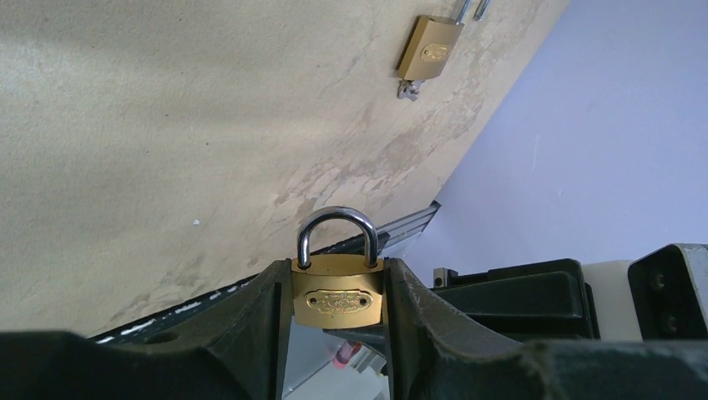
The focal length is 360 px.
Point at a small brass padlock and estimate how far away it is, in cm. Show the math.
Pixel: (337, 279)
Edge pixels: (291, 267), (383, 267)
Size in the image = 383 - 291 = 92 px
Actual size ≈ 3.2 cm
Distance from the camera = focal length · actual size / size in the image = 360 · 3.2 / 92 = 12.5 cm
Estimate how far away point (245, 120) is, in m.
0.226
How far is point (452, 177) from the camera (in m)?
0.728
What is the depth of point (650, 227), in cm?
55.2
